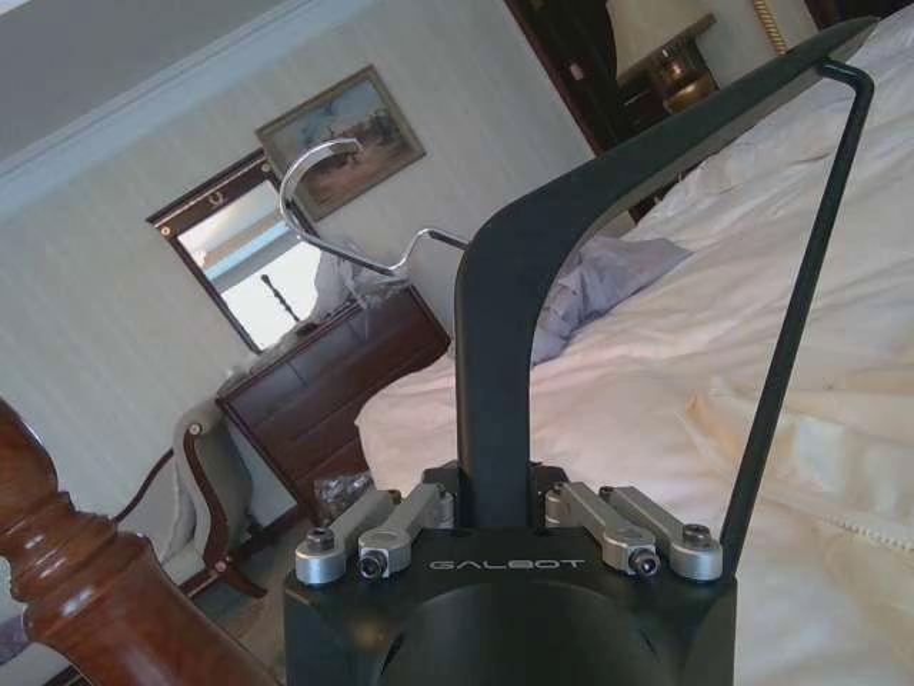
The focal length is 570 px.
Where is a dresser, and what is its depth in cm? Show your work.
Position in the image: (334, 380)
Edges: (266, 463), (439, 324)
Apparent size = sqrt((439 - 266)^2 + (463 - 324)^2) = 222 px
Real size ≈ 113.2 cm
Distance from the camera = focal length * real size / apparent size = 570 * 113.2 / 222 = 290.6 cm
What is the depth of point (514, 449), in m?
0.193
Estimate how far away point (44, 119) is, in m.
2.773
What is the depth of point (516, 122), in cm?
355.6
